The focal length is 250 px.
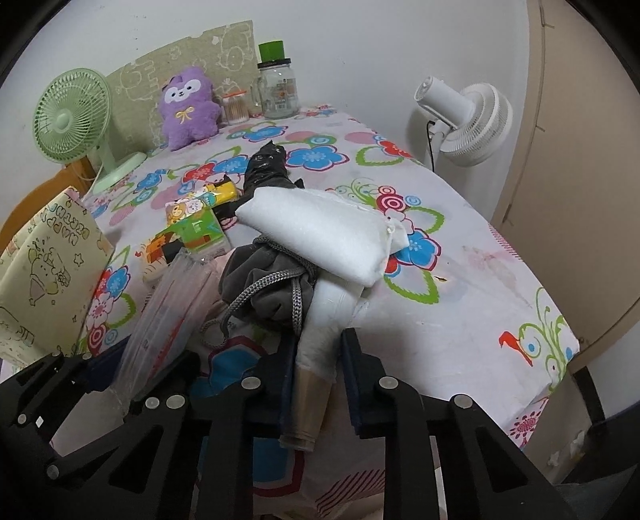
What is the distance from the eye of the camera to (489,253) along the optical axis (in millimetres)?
160

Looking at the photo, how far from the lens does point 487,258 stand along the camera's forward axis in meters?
0.157

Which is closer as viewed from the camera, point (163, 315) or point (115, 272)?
point (163, 315)

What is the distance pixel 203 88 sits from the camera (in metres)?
0.388

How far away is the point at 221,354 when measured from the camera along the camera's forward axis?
129mm

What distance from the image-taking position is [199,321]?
0.425 feet

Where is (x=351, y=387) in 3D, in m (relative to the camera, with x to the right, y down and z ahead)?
(0.012, 0.039, 0.079)

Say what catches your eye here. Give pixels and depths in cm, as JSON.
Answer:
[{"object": "grey drawstring cloth", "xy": [272, 280], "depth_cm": 11.2}, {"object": "white fan", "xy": [468, 120], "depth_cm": 46.6}]

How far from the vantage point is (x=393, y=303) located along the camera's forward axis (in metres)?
0.142

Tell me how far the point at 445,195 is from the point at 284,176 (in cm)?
15.6

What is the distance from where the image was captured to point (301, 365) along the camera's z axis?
3.99 inches

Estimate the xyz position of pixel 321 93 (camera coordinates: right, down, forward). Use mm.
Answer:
(10, -492, 538)

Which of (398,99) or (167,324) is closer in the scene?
(167,324)

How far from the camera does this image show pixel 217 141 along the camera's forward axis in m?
0.401

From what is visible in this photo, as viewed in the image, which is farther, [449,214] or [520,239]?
[520,239]

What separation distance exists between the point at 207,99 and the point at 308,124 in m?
0.250

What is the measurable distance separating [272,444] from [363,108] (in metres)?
0.770

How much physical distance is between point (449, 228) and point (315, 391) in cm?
16.5
